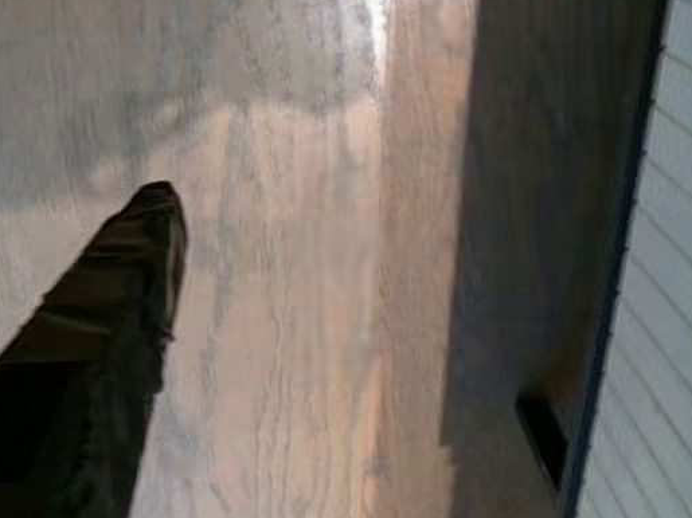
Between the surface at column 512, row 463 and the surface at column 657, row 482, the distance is 247 mm.
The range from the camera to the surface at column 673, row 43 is 317 mm.
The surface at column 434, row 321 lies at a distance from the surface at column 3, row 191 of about 247 mm.
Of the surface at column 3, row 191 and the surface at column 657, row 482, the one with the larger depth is the surface at column 3, row 191.
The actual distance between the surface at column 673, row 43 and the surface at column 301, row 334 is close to 270 mm.
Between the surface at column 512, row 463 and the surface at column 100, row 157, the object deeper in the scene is the surface at column 512, row 463.
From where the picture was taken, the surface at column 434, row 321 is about 511 mm away.
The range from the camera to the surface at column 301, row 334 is 506 mm.
